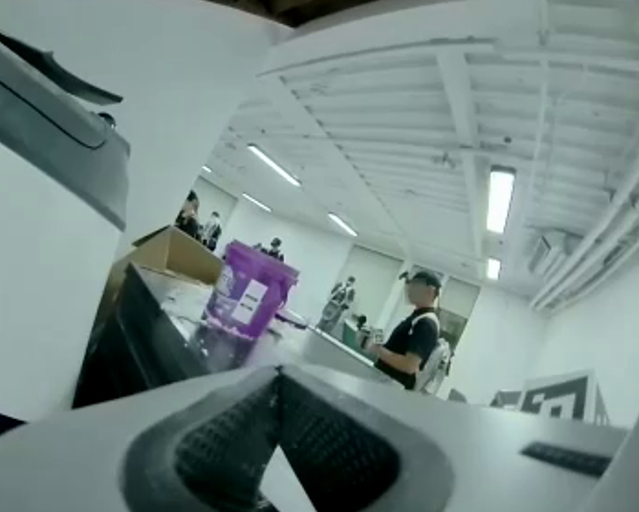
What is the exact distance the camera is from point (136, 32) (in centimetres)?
89.3

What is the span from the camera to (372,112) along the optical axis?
2374 millimetres

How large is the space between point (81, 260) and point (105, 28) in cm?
139.8

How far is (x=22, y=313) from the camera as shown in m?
0.153

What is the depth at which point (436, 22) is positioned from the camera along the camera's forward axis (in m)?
1.056

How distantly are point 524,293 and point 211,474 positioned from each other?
5.327m

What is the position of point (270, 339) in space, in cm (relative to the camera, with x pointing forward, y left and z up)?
(58.7, 10.5, -18.4)

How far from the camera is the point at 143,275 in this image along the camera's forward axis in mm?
516

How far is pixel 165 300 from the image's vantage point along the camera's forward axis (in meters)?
0.449

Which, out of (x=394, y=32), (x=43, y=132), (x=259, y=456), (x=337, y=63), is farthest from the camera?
(x=337, y=63)

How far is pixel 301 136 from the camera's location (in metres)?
3.273

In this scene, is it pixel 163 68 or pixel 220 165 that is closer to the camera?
pixel 163 68

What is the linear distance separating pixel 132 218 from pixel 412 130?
2406 mm

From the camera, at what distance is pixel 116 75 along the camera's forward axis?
0.924 meters

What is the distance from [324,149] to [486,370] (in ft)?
13.895

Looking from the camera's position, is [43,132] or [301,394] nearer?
[301,394]

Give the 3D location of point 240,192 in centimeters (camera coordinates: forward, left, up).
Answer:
(497.4, 147.9, 119.9)

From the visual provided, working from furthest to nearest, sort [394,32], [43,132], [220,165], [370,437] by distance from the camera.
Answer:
[220,165] > [394,32] > [43,132] > [370,437]

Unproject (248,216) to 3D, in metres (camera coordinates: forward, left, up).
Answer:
(5.209, 1.387, 0.768)

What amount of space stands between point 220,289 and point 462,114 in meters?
1.950

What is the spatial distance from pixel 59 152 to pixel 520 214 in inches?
133.24

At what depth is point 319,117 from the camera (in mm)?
2804

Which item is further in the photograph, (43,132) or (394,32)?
(394,32)
